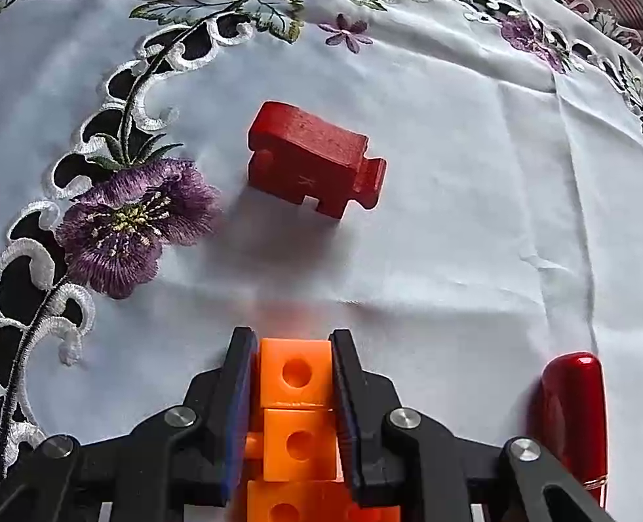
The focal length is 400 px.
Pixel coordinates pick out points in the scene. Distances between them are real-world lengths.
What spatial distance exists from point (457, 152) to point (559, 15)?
0.229 m

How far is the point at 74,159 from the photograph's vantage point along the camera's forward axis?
5.21 inches

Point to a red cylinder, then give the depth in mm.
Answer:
(572,425), 115 mm

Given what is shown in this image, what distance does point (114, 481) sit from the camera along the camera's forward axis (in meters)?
0.062

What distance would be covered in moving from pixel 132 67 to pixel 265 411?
157 mm

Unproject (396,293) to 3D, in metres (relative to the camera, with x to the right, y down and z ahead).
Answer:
(0.026, 0.011, 0.141)

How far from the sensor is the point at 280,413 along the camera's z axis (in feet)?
0.324

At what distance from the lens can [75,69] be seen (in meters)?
0.148

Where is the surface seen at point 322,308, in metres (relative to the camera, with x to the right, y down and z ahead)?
(0.000, 0.016, 0.133)

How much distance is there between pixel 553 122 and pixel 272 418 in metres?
0.217

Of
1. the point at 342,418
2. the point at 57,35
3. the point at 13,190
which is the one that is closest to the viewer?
the point at 342,418

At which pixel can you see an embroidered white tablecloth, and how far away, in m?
[497,202], 0.167 m

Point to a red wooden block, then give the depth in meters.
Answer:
[313,163], 0.124 meters

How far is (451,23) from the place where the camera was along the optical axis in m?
0.215

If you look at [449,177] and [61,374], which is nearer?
[61,374]

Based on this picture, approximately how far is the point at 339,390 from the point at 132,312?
0.230 feet

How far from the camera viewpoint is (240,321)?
12.6cm

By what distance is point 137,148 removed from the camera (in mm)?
141

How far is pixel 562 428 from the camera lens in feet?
0.384
